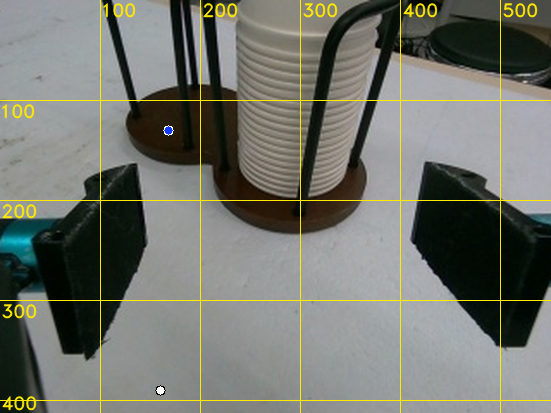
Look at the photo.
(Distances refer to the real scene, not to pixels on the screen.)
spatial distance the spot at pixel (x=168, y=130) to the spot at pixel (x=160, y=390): 7.6 in
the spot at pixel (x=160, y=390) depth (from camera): 6.5 in
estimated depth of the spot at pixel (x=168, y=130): 11.4 in
